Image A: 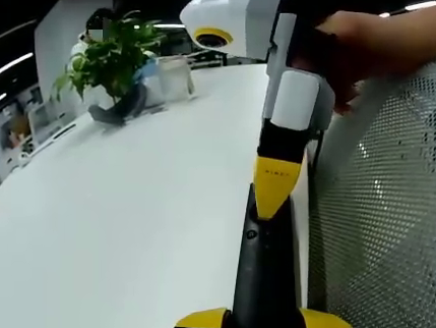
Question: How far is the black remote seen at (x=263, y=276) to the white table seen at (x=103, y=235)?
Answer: 18.0 centimeters

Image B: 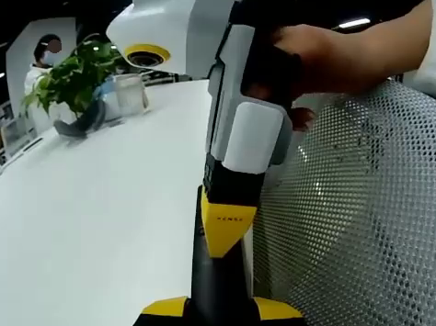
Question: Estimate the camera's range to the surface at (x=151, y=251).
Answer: 15.1 centimeters

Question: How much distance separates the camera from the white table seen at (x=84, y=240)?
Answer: 15.9 centimeters

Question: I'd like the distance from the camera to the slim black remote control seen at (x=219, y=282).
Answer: 9.7 centimeters

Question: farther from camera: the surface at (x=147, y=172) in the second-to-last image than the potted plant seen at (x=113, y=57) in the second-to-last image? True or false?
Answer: false

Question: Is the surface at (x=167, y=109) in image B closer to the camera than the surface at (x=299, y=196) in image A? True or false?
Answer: false

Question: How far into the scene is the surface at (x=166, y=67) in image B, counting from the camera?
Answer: 11.7 centimeters

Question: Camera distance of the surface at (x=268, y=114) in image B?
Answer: 7.7 centimeters

